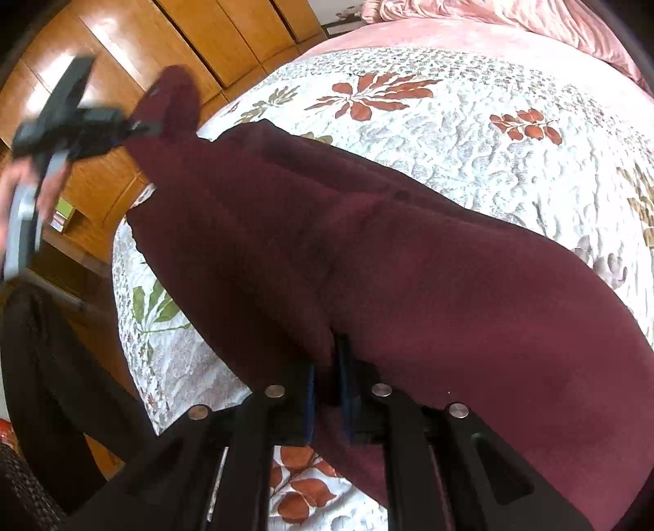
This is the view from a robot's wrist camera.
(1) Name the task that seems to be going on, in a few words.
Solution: Folding a garment on a bed
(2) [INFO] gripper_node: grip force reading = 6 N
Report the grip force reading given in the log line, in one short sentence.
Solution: The grip force reading is 6 N.
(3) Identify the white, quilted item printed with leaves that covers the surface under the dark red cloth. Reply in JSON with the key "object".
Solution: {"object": "bedspread"}
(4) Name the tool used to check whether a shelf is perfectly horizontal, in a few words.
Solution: A spirit level
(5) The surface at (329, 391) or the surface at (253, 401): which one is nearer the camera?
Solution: the surface at (253, 401)
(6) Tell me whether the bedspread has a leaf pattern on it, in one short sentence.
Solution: Yes, the bedspread has a leaf pattern.
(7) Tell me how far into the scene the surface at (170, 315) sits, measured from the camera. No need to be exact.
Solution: 21cm
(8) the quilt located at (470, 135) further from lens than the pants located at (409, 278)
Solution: yep
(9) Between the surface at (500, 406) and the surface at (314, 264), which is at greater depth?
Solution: the surface at (314, 264)
